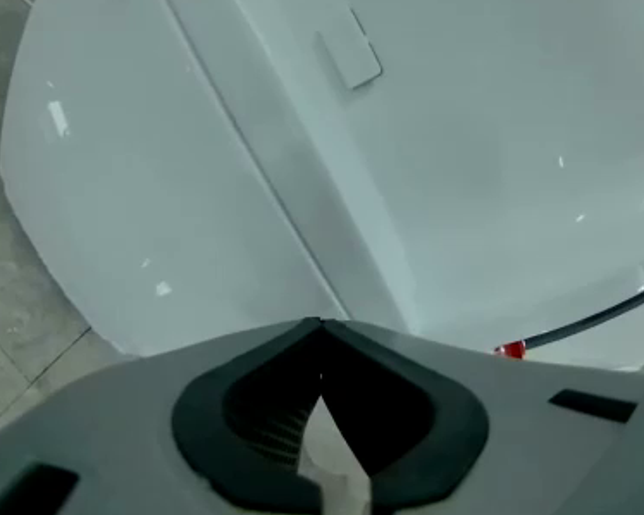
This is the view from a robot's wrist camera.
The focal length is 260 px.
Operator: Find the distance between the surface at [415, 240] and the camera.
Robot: 11.6cm
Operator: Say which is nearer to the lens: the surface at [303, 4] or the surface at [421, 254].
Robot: the surface at [303, 4]
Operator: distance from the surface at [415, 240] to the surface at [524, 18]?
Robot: 10.1cm
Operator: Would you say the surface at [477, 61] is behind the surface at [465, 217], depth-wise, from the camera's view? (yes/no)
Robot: no
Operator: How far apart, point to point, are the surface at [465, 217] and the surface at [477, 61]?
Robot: 6.4cm
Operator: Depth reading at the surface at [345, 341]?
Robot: 9.4cm
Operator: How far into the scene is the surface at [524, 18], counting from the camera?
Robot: 5.3cm
